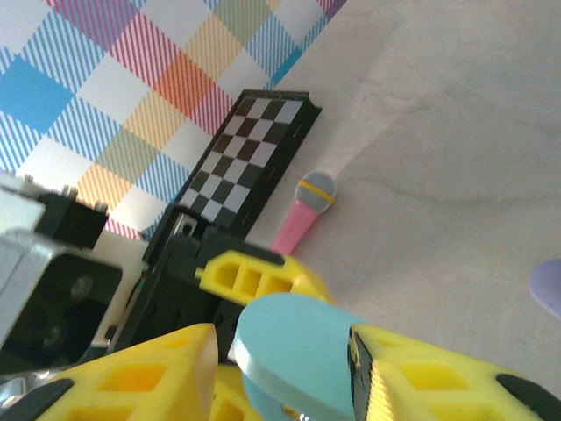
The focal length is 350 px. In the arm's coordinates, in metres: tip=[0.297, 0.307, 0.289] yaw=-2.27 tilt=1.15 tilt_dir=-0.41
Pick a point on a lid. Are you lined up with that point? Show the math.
Lid: at (298, 351)
Going straight down, the gripper lands at: (296, 347)
Offset right in the image ≈ -0.001 m
Offset up in the image ≈ -0.001 m
Image right, in the arm's axes = (cos(yaw), sin(yaw)) = (cos(-2.27), sin(-2.27)) = (-0.644, -0.765)
Image up, in the arm's axes = (-sin(yaw), cos(yaw)) = (0.765, -0.644)
Move = offset right × image right + offset up × image up = -0.001 × (-0.644, -0.765) + (-0.001) × (0.765, -0.644) = (0.000, 0.001) m
Goal = tip + move = (0.297, 0.307) + (0.000, 0.001) = (0.297, 0.308) m
Length of the move = √(0.000² + 0.001²) = 0.001 m
Lined up (within 0.02 m)? 0.001 < 0.02, so yes
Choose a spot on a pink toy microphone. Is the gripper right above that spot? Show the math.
Pink toy microphone: at (302, 215)
Going straight down, the gripper lands at: (296, 347)
Offset right in the image ≈ -0.124 m
Offset up in the image ≈ 0.224 m
Image right, in the arm's axes = (cos(yaw), sin(yaw)) = (cos(-2.27), sin(-2.27)) = (-0.644, -0.765)
Image up, in the arm's axes = (-sin(yaw), cos(yaw)) = (0.765, -0.644)
Move = offset right × image right + offset up × image up = -0.124 × (-0.644, -0.765) + 0.224 × (0.765, -0.644) = (0.251, -0.049) m
Goal = tip + move = (0.297, 0.307) + (0.251, -0.049) = (0.548, 0.258) m
Length of the move = √(0.251² + (-0.049)²) = 0.256 m
Lined up (within 0.02 m)? 0.256 ≥ 0.02, so no
